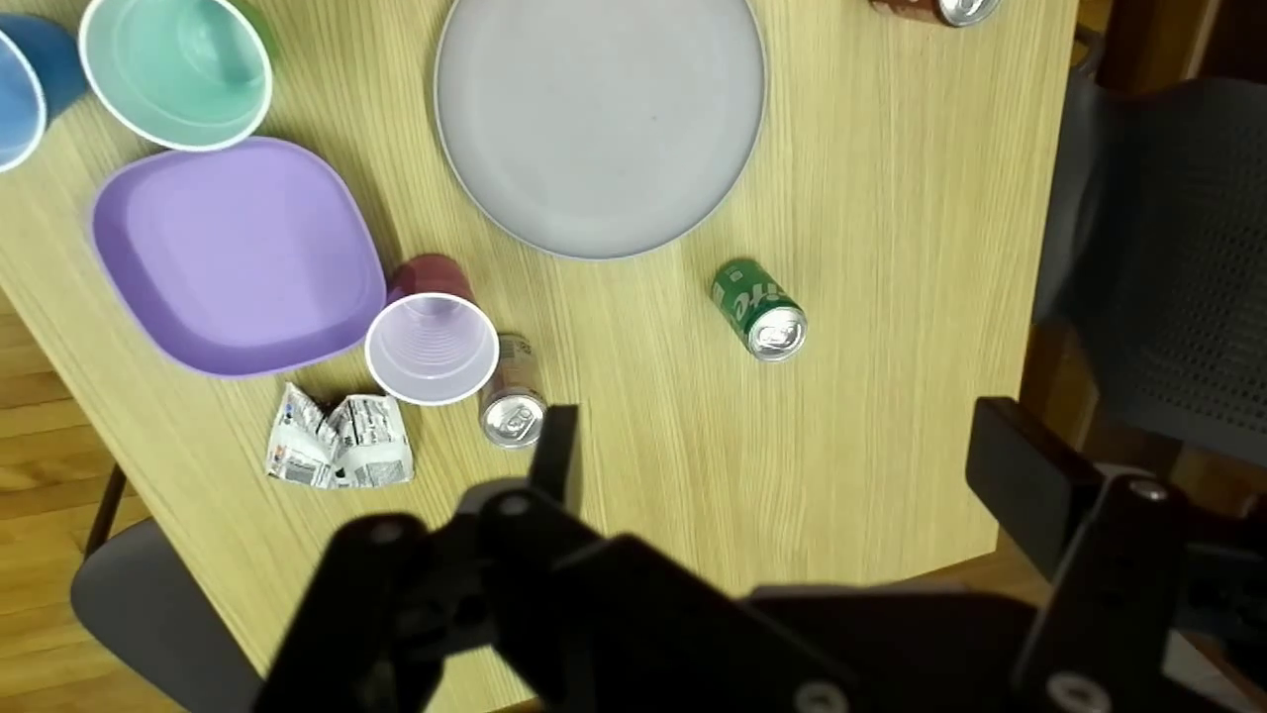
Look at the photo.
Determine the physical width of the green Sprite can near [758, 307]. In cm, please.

roughly 5.5 cm

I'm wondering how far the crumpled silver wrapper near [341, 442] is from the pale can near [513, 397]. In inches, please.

About 7.0 in apart.

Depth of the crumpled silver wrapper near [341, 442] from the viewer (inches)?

The depth is 25.0 in.

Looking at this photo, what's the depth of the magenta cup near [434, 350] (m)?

Approximately 0.590 m.

